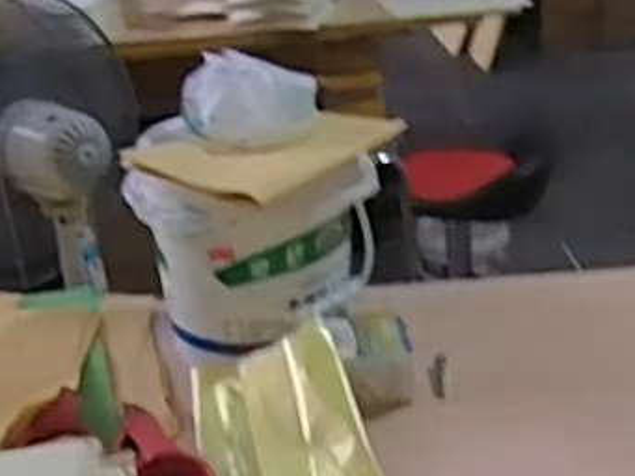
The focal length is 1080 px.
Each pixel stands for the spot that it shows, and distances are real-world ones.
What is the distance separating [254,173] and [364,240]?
192 millimetres

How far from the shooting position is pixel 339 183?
3.994ft

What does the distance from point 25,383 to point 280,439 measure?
13.43 inches

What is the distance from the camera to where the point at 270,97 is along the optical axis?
1.171 metres

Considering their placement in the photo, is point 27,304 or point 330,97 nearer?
point 27,304

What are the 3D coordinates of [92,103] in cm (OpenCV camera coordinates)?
(-34.8, -20.8, 164.6)

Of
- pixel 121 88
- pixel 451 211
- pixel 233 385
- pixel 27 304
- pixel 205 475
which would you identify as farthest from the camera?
pixel 451 211

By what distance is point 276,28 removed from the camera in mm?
2631

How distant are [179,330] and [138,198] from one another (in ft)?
0.575

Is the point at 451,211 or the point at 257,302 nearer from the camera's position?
the point at 257,302

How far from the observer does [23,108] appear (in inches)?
57.35

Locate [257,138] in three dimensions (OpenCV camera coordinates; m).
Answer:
(-0.065, -0.109, 1.179)

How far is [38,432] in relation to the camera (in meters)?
1.050

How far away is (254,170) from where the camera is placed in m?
1.170

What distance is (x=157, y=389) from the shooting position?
4.026ft

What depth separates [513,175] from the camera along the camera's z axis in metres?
2.357

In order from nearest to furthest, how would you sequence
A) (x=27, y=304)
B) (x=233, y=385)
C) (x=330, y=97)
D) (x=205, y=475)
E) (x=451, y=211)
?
(x=205, y=475) → (x=233, y=385) → (x=27, y=304) → (x=451, y=211) → (x=330, y=97)

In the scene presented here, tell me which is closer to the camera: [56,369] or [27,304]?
[56,369]

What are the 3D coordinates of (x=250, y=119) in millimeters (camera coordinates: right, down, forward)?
(-74, -130, 1176)

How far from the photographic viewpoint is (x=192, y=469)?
1.044 m

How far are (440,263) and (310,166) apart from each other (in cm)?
156.3

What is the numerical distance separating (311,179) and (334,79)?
5.083ft

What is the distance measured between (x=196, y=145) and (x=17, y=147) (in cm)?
38.1
